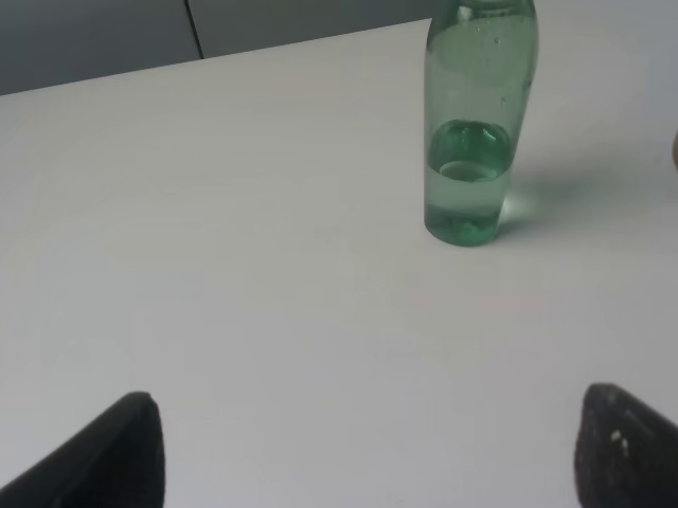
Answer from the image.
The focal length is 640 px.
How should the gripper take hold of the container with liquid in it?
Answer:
Grip it gently around its sides and keep it upright so the liquid doesn't spill.
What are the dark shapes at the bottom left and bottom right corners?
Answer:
The gripper's fingers
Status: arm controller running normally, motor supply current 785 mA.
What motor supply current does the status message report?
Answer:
The motor supply current is reported as 785 mA.
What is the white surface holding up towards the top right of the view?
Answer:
A green see-through bottle is standing on the white surface.
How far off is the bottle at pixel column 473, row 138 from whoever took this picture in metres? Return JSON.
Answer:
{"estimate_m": 0.40}
